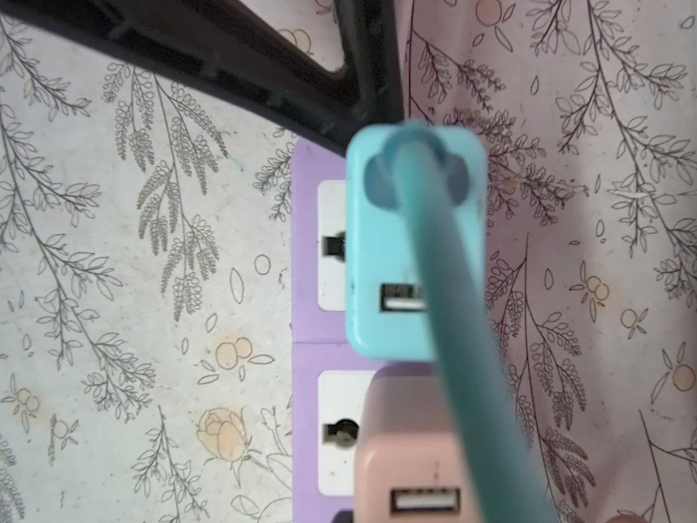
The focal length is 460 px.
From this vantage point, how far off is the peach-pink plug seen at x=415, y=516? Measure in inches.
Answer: The estimated depth of the peach-pink plug seen at x=415, y=516 from the camera is 2.8 in.
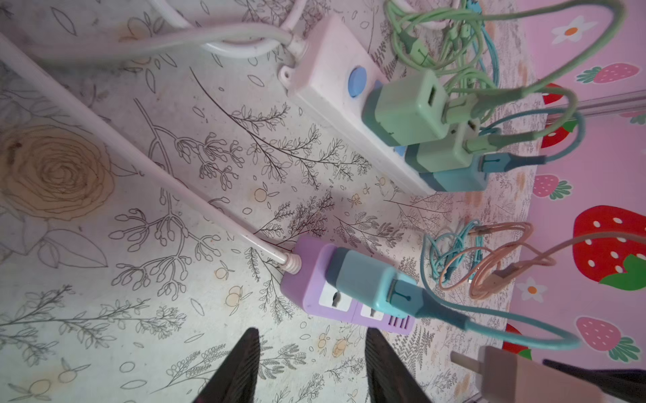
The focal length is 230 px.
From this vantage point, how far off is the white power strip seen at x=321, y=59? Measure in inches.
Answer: The estimated depth of the white power strip seen at x=321, y=59 from the camera is 5.5 in.
